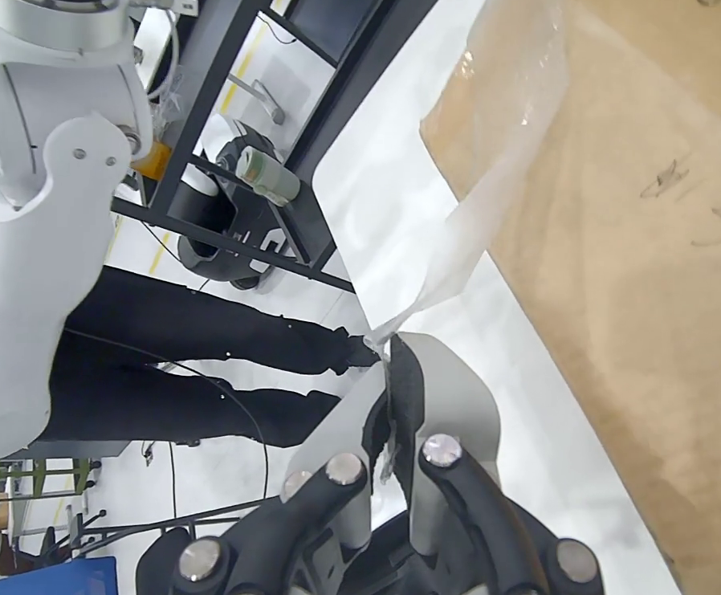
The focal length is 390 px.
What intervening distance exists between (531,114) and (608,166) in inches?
1.83

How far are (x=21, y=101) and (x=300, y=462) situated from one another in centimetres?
28.8

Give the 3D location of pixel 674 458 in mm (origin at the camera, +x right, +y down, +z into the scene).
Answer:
(100, 52, 108)

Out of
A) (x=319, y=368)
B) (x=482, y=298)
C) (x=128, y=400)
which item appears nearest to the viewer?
(x=482, y=298)

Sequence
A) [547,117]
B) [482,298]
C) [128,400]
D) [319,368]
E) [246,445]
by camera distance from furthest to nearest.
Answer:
[246,445] > [319,368] > [128,400] > [482,298] > [547,117]

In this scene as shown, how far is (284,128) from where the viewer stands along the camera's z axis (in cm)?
184.6

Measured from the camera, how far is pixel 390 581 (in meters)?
0.627

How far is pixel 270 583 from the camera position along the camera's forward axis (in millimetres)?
59

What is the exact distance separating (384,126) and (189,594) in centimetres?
52.4

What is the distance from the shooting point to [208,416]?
82.0 cm

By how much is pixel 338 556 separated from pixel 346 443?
0.024 meters

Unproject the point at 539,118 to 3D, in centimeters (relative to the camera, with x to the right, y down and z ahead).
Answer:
(7.5, -7.5, 16.6)

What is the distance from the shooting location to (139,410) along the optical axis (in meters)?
0.744

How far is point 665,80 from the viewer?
126mm

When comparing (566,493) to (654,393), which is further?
(566,493)

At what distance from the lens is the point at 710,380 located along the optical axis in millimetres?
104

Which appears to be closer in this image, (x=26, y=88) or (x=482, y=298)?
(x=26, y=88)

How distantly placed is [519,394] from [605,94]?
0.774ft

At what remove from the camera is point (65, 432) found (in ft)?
2.258

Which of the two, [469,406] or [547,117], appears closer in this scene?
[469,406]

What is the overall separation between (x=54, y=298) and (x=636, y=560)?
0.468 m

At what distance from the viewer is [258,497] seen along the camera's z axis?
1.401 meters

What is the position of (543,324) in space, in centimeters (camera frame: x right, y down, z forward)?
(7.4, 1.4, 15.6)
